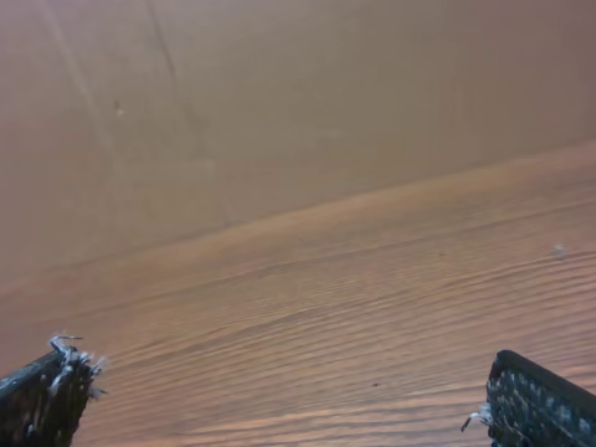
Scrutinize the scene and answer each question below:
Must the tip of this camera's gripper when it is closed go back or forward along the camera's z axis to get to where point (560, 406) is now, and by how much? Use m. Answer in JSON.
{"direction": "back", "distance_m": 0.023}

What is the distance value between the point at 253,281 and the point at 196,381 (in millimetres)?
150

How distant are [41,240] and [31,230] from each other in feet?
0.074

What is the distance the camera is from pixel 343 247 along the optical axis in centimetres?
50.0

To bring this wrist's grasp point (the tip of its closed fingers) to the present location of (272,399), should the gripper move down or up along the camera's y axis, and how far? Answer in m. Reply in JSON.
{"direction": "down", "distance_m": 0.107}

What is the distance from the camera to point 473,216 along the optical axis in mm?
481

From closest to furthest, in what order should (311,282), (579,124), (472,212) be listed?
(311,282), (472,212), (579,124)

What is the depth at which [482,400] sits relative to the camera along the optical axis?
274 millimetres

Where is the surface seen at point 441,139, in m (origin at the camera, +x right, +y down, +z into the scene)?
(0.210, -0.123, 0.591)

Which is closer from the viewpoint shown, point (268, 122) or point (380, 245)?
point (380, 245)

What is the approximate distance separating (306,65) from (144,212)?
34.6cm

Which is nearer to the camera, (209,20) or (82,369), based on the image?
(82,369)

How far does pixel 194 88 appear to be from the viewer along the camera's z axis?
0.570 meters

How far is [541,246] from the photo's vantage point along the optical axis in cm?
39.7

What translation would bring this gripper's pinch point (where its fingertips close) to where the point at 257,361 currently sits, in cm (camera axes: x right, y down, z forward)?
(-3.6, 9.1, 27.1)

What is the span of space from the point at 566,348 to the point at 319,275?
24.2 cm

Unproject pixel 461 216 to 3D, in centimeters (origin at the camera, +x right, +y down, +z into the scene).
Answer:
(19.8, -0.8, 48.9)

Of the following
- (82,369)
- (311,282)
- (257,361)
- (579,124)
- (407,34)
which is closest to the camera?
(82,369)

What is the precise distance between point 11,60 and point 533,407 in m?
0.712

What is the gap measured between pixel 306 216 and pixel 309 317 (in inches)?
9.29

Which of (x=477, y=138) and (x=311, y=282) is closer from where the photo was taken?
(x=311, y=282)

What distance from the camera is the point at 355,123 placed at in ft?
1.918

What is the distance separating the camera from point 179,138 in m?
0.602

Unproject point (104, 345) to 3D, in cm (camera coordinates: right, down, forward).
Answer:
(-22.0, 13.9, 45.7)

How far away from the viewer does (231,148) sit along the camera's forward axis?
1.988ft

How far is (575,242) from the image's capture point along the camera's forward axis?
0.389 m

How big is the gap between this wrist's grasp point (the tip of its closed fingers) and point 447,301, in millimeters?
306
